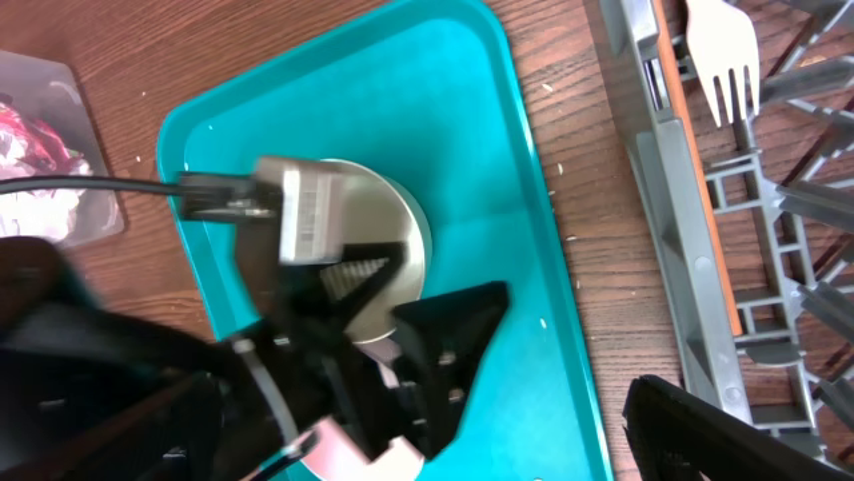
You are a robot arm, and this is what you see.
Horizontal move in the image needed to bring the fork at <722, 60> to the teal tray at <494, 159>: left.
The way the teal tray at <494, 159> must go, vertically in the frame, to land at the fork at <722, 60> is up.
